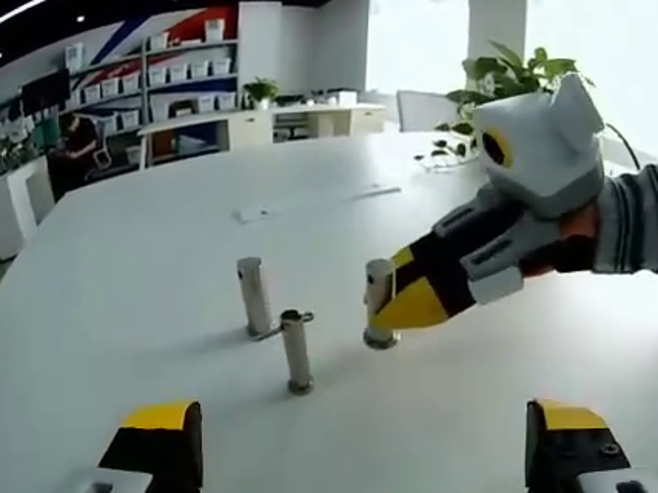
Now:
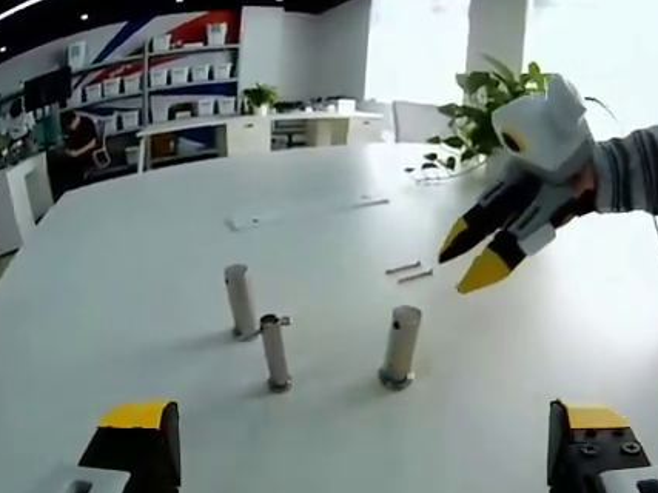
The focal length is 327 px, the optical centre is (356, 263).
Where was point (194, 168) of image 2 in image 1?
[196, 164]
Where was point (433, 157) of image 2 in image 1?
[443, 144]
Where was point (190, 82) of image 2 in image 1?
[189, 79]
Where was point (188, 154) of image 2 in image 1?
[190, 151]
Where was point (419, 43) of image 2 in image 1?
[420, 33]
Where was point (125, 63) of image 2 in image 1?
[123, 63]
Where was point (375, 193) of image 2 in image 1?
[385, 182]
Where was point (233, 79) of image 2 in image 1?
[233, 74]
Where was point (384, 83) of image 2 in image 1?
[385, 74]
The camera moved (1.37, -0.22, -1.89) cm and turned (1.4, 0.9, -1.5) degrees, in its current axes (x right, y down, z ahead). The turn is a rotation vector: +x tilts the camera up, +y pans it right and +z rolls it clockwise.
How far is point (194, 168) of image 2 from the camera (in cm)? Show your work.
In image 1: (196, 164)
Lens distortion: too large to triangulate
Depth by eye ≈ 84.6 cm
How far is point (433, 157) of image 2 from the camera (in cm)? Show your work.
In image 1: (443, 144)
Lens distortion: too large to triangulate
Depth by eye ≈ 75.4 cm
